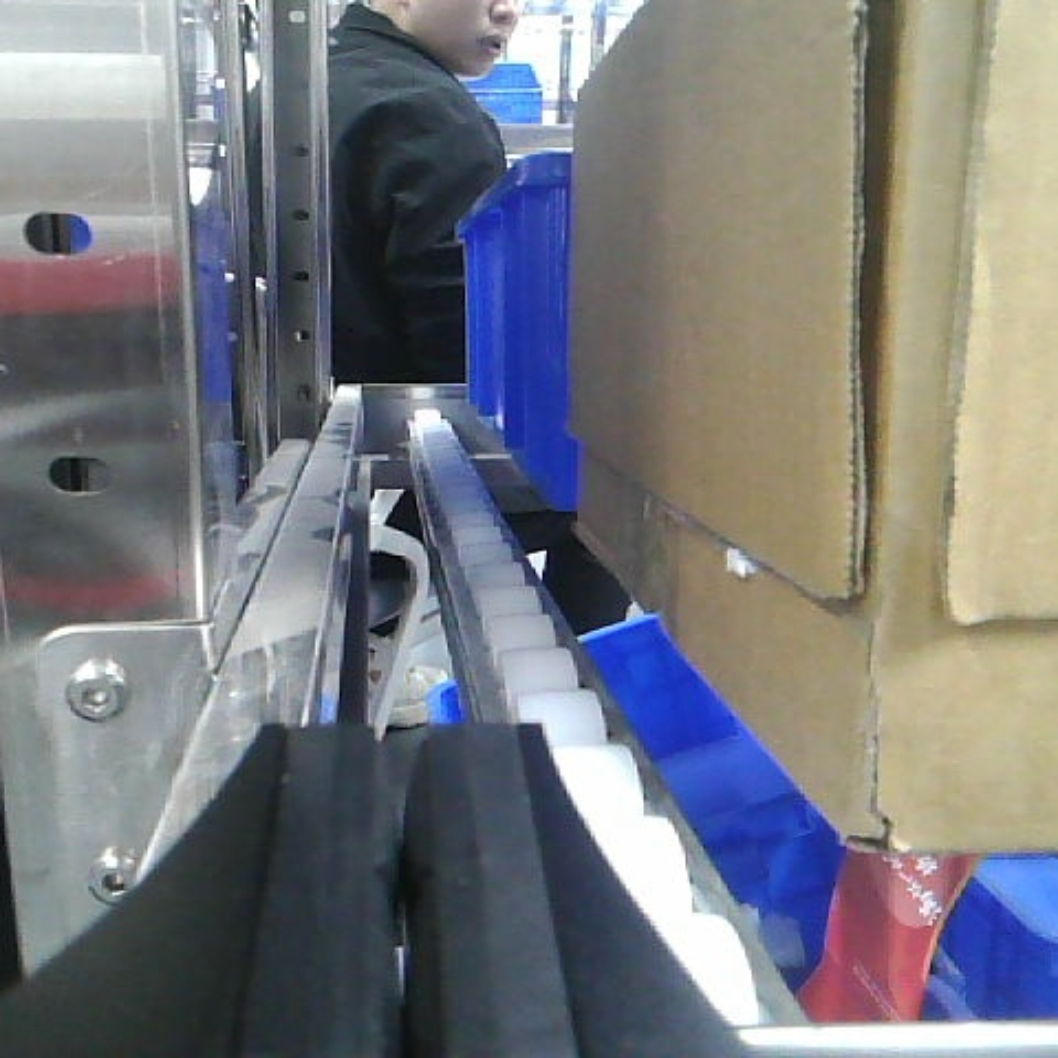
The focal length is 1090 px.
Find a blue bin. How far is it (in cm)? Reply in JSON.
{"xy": [516, 232], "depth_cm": 62.4}
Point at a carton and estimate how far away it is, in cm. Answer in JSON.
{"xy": [843, 208], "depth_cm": 20.5}
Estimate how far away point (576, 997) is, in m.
0.069
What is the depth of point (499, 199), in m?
0.656
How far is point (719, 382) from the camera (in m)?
0.282
